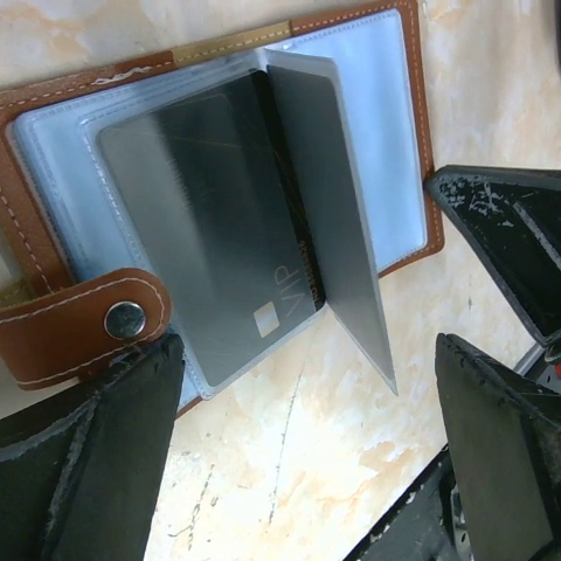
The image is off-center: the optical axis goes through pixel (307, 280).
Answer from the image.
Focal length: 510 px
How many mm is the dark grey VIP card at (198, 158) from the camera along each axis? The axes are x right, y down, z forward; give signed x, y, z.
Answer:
[-32, -36, 147]
